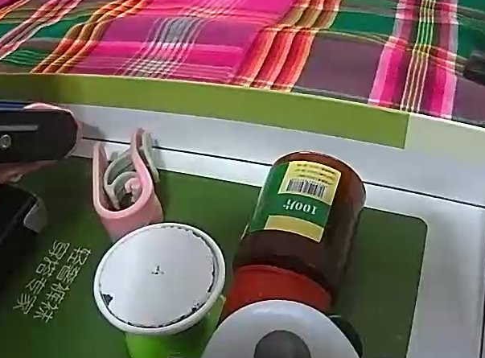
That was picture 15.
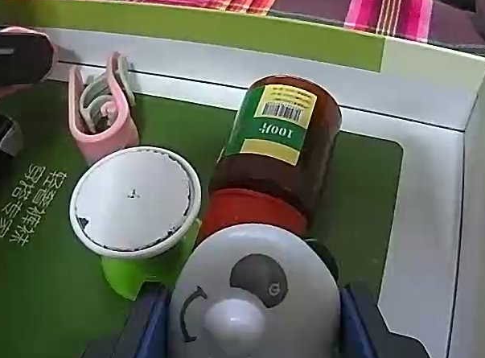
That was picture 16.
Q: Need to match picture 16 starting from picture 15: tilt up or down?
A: Down.
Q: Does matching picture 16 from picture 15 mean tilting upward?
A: No.
